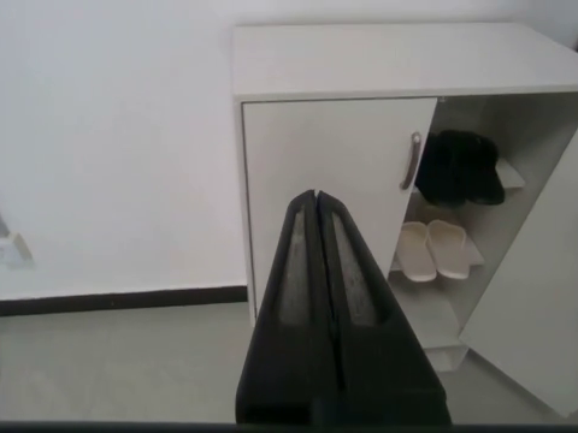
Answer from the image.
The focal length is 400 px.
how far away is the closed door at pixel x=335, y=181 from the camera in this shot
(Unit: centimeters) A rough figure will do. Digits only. 60
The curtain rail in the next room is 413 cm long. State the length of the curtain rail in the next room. 413 cm
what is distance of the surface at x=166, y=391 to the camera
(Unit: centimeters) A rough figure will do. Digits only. 107
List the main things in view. Cabinet, slippers, dark item on a shelf, gripper, wall, floor
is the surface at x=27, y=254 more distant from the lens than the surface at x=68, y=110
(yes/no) Yes
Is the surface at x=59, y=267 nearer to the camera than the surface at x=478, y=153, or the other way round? surface at x=478, y=153
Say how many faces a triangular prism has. Five
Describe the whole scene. A white cabinet stands against a white wall on a pale floor, with one door closed and another open on the right. Pale slippers and a dark item sit on the shelves inside. A dark two-fingered gripper reaches in from the bottom of the view.
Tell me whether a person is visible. No, nobody is visible.
